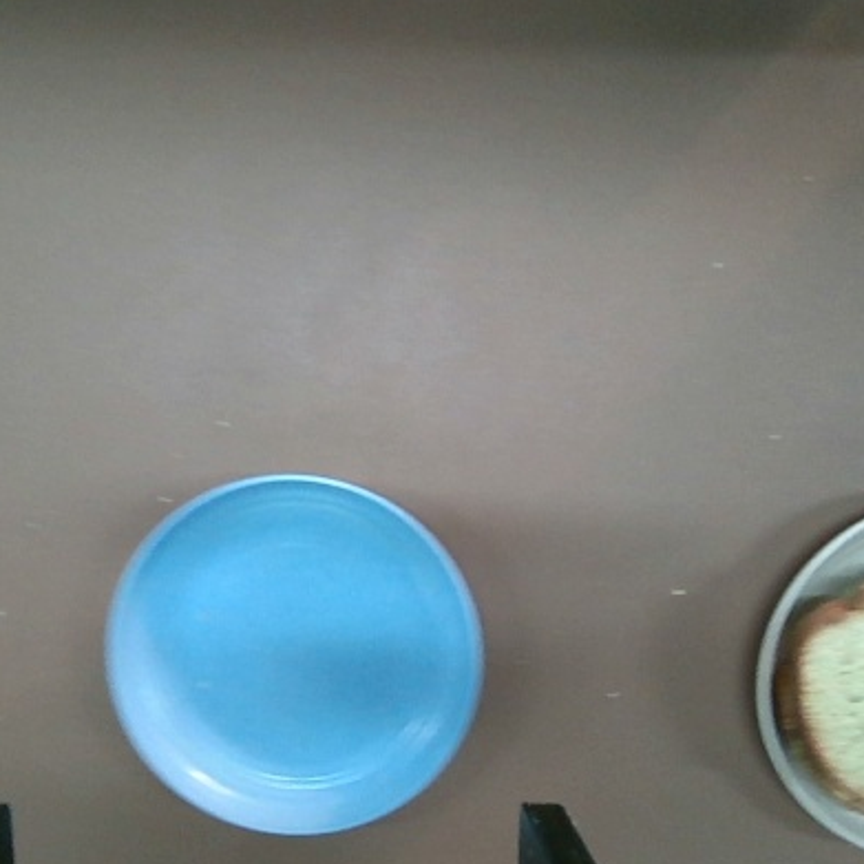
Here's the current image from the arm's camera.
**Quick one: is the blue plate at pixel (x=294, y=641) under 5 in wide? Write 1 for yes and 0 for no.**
0

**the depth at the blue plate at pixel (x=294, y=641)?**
About 474 mm from the camera.

